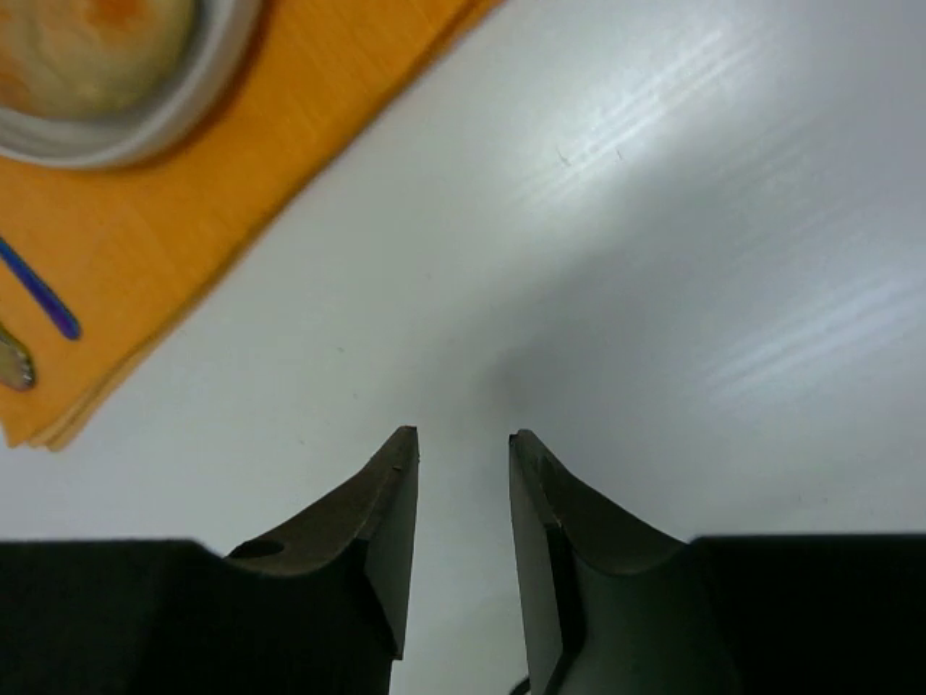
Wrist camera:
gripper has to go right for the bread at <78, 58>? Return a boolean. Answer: false
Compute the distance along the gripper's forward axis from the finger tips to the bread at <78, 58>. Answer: about 10.8 cm
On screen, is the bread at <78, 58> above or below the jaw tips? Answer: above
